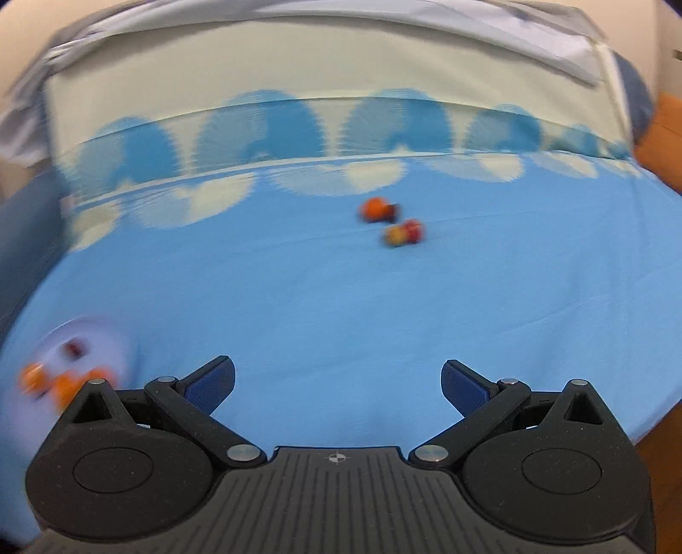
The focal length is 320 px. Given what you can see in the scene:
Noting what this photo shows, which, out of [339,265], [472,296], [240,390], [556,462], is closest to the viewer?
[556,462]

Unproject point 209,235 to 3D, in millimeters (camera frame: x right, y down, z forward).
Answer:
(-201, -78, 463)

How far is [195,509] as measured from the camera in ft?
0.127

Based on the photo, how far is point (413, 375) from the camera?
0.260 m

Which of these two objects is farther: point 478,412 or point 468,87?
point 468,87

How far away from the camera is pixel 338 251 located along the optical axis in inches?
15.89

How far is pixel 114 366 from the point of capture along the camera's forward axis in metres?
0.262

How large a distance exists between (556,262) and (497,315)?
0.158m

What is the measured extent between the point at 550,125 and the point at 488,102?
22.3 cm

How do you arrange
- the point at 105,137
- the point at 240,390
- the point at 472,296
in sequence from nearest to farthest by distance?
the point at 240,390 → the point at 472,296 → the point at 105,137

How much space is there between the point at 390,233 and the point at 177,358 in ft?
0.966

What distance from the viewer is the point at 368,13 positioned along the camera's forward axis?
18.50 inches

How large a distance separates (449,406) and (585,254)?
1.139 ft

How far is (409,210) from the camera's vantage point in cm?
47.4

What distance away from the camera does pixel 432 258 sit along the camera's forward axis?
0.382m

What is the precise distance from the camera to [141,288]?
14.88 inches

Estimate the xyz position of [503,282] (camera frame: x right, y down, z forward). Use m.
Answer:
(0.192, -0.003, 0.339)

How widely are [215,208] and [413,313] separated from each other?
1.305 ft

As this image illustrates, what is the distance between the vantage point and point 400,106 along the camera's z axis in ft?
1.962

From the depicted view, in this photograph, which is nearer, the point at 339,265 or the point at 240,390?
the point at 240,390

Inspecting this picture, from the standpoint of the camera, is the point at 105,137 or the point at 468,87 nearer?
the point at 105,137

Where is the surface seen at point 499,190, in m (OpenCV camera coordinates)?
(0.297, -0.176, 0.519)

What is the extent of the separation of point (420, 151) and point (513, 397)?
2.235 feet
